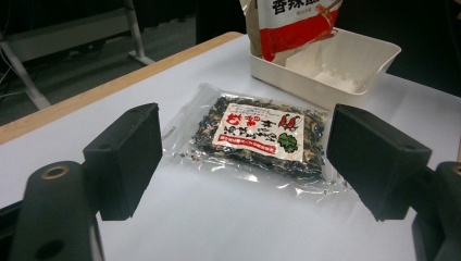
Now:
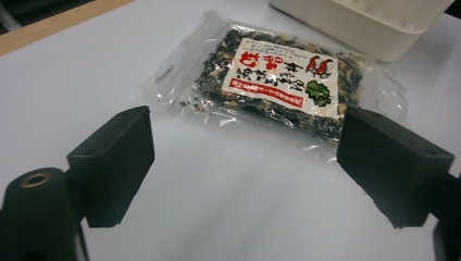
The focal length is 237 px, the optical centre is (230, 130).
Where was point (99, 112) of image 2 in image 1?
hidden
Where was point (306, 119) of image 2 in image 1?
[278, 162]
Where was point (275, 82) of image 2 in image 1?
[254, 135]
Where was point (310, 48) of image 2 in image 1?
[282, 108]
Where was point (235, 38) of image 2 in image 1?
[223, 103]
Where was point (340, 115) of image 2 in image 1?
[306, 158]
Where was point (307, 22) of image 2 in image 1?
[281, 88]
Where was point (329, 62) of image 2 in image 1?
[297, 118]
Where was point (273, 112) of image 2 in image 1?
[252, 158]
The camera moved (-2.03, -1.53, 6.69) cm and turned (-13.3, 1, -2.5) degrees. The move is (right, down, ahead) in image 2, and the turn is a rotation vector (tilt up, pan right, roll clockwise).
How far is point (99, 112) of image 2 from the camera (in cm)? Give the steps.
Same point in image 1: hidden, so can't triangulate
Estimated depth: about 24.3 cm
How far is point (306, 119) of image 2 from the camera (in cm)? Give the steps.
Same point in image 1: (278, 162)
Lens distortion: small
Corrected for the turn = (278, 162) rotated by (13.3, -1, 2.5) degrees = (273, 109)
Shift in x = 273 - 306 = -33 px
Pixels from centre = 273 - 230 = 43 px
Depth = (focal length * move right - pixels from centre * move ahead) / shift = (237 * (-2.03) - 43 * 6.69) / (-33) = (-481.11 - 287.67) / (-33) = -768.78 / (-33) = 23.3 cm
